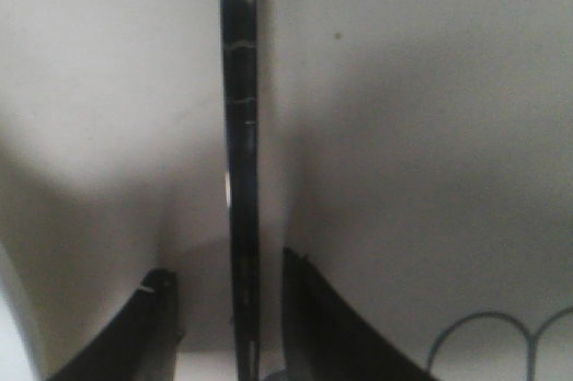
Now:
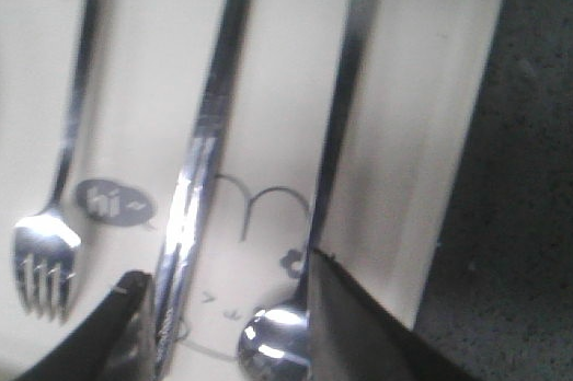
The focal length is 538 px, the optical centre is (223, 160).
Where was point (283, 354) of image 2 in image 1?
out of view
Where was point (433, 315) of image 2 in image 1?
out of view
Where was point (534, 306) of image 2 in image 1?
out of view
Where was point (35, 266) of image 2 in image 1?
out of view
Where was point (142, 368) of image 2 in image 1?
on the gripper
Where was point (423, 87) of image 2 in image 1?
out of view
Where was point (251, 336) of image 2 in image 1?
out of view
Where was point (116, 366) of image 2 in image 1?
on the gripper
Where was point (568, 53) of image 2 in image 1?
out of view
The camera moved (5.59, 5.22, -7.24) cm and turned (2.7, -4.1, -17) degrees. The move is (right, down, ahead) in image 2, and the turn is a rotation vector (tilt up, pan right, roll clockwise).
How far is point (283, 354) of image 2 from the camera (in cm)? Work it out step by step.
Same point in image 1: out of view, so can't triangulate
Depth ≈ 19.8 cm
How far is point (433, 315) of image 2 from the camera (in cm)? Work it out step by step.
Same point in image 1: out of view, so can't triangulate
Depth ≈ 18.9 cm
